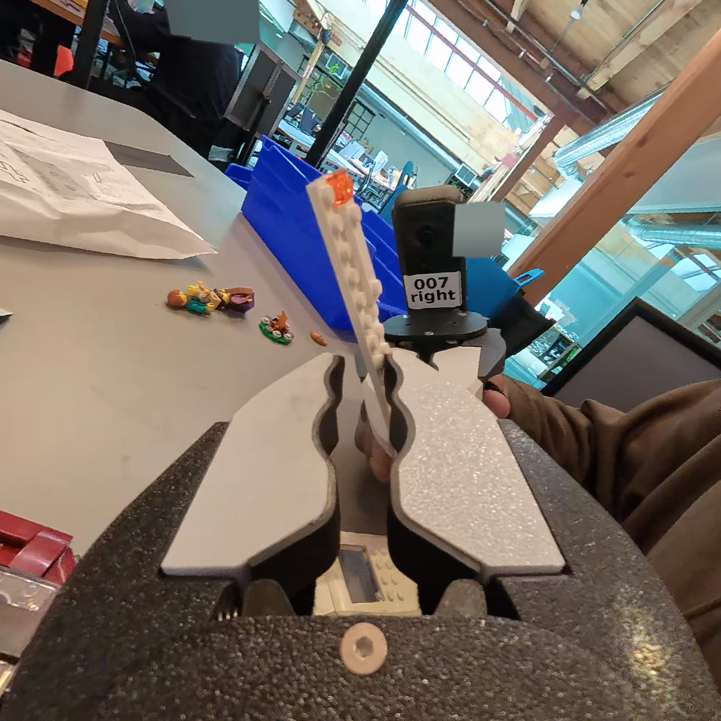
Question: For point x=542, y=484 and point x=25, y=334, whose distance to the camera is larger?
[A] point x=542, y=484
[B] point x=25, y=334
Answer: [B]

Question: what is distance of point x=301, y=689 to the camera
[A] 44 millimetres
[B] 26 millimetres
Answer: [A]

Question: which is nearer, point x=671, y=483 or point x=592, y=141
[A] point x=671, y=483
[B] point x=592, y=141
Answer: [A]

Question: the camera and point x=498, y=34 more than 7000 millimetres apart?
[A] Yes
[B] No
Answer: [B]

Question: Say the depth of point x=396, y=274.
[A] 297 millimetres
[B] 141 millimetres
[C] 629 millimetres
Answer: [C]

